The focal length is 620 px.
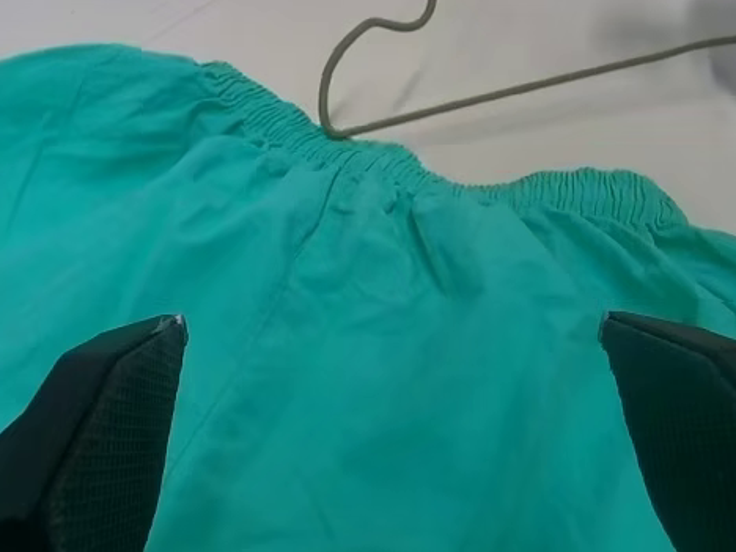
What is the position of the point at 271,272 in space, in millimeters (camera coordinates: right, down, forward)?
(-32, -1, 205)

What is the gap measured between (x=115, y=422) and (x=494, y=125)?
26.0 centimetres

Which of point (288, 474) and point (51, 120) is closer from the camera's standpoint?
point (288, 474)

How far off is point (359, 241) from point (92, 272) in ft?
0.299

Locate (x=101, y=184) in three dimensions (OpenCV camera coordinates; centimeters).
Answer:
(-10.9, -3.7, 24.9)

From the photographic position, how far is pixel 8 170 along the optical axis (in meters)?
0.248

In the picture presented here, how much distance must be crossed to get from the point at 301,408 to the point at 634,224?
0.137 metres

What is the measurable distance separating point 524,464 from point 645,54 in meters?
0.290

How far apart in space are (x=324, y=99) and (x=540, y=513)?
8.91 inches

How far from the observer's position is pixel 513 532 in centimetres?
14.7

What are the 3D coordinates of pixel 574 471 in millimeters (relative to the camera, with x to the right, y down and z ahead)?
(52, 49, 157)

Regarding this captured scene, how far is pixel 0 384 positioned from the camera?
0.578ft

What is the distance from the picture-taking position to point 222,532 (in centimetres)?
14.6

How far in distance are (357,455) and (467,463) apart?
0.093 feet

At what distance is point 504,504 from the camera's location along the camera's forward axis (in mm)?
152

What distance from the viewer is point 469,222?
0.732 ft

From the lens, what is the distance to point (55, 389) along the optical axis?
2.81 inches

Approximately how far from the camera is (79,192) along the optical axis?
24.5cm

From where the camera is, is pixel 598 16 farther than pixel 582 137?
Yes

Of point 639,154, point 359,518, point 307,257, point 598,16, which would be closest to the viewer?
point 359,518

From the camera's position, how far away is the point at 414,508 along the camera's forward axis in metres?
0.153

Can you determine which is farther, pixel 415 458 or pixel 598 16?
pixel 598 16

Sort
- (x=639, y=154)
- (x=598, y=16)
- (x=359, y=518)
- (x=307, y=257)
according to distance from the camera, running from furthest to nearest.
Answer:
(x=598, y=16), (x=639, y=154), (x=307, y=257), (x=359, y=518)
